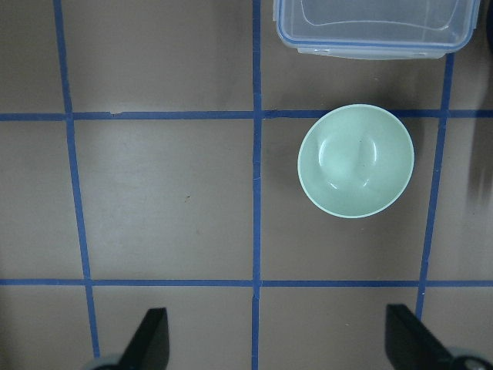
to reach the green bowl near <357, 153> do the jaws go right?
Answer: Yep
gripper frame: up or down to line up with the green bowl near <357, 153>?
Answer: up
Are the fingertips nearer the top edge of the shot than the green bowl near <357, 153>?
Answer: Nope
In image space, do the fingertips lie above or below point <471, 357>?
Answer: Above
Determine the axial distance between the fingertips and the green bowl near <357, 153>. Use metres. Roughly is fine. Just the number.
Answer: 0.32
